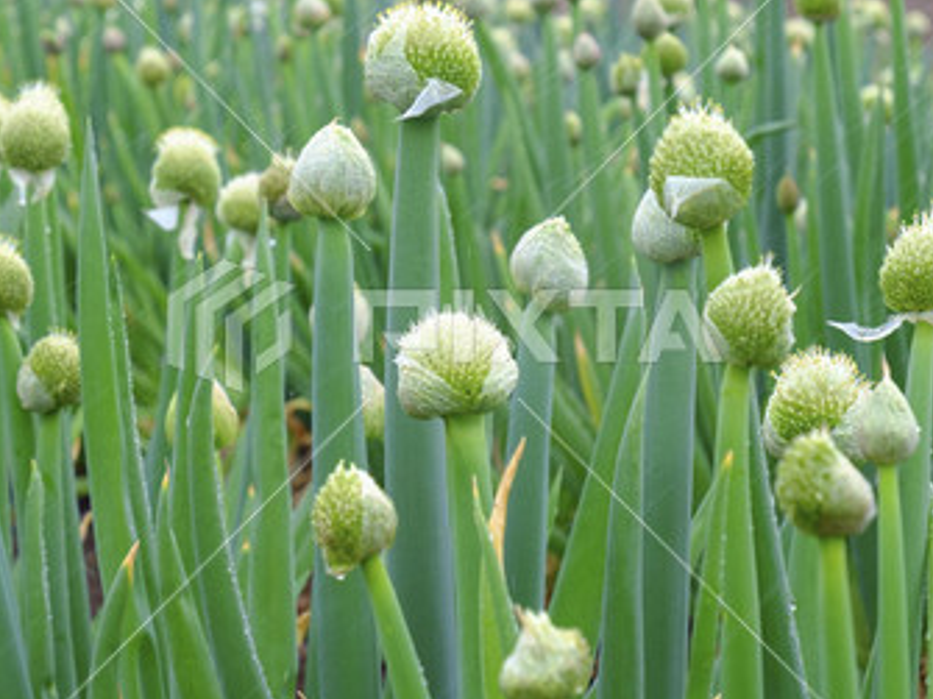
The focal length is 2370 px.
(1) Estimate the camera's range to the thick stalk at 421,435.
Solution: Somewhere near 106.6 cm.
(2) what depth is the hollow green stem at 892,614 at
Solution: About 89.2 cm.
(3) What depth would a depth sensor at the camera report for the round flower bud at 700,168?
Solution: The round flower bud at 700,168 sits about 95.5 cm away.
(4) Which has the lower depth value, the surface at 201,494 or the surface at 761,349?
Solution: The surface at 761,349, by the look of it.
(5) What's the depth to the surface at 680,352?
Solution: About 103.3 cm from the camera.
